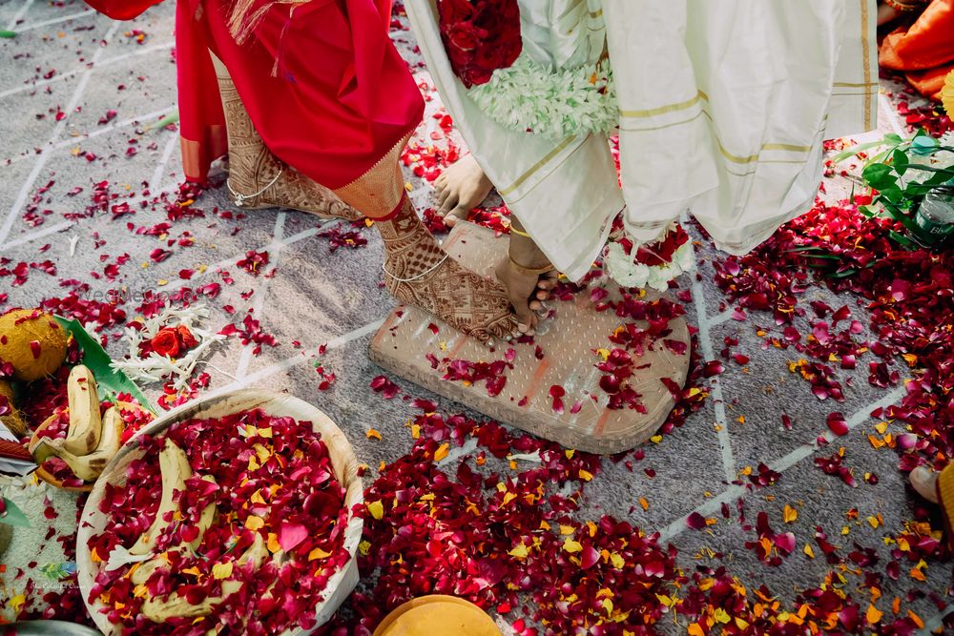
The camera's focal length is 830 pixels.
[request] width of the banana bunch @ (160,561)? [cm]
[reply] 15.5
